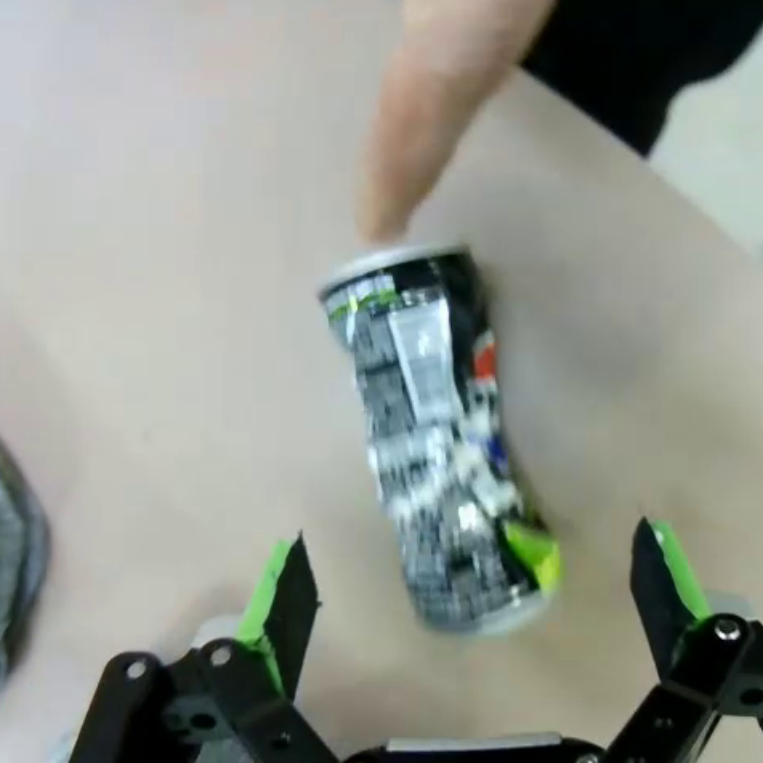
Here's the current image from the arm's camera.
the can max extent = 11 cm
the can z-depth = 16 cm
